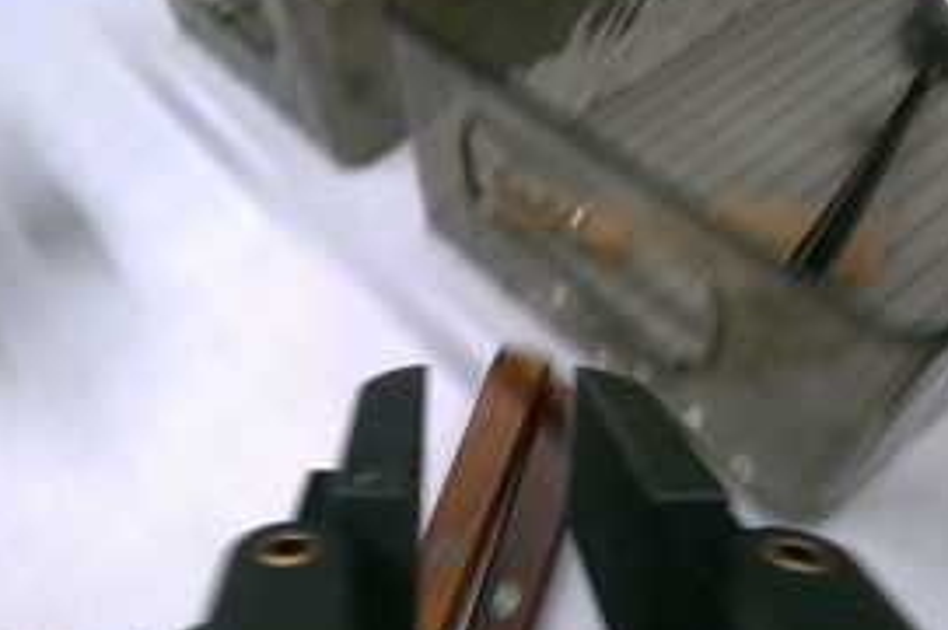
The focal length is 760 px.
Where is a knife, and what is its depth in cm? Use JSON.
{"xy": [519, 572], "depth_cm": 17.2}
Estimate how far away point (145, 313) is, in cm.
25.0
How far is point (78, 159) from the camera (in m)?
0.304
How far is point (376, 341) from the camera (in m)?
0.229
